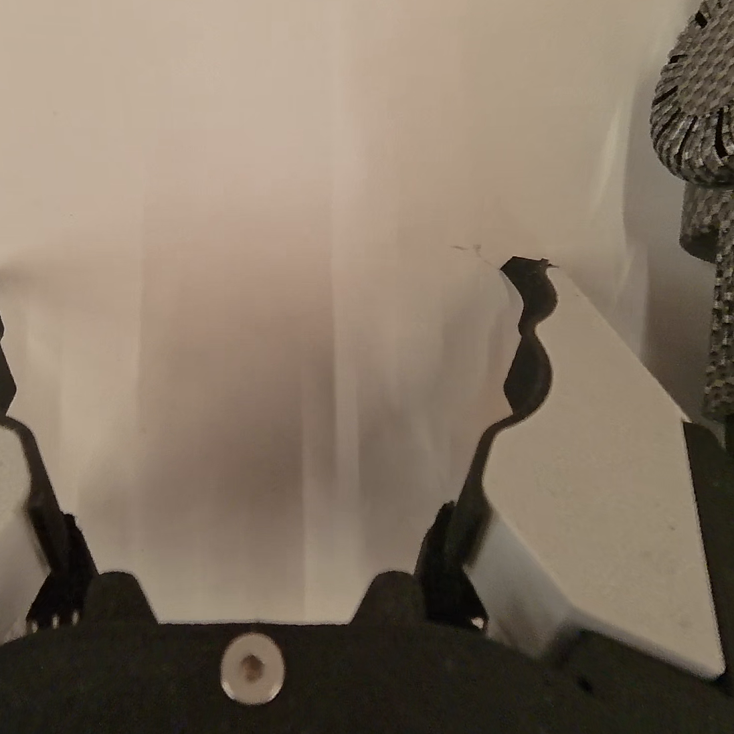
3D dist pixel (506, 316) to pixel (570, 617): 9 centimeters
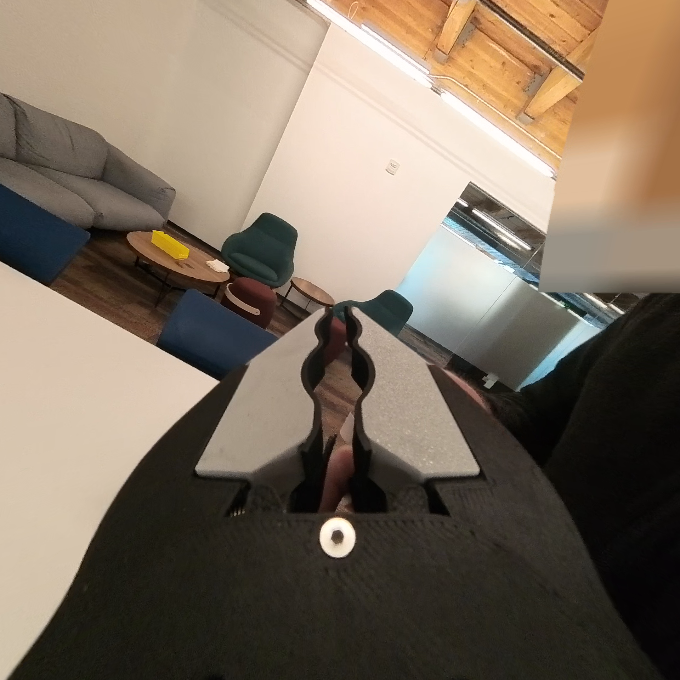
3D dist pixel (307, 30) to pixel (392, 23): 96 centimeters
